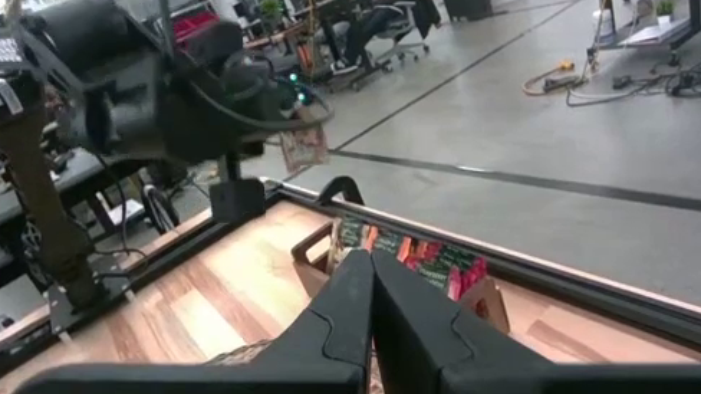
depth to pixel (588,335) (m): 0.39
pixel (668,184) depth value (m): 1.89
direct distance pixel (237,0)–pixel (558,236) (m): 4.02
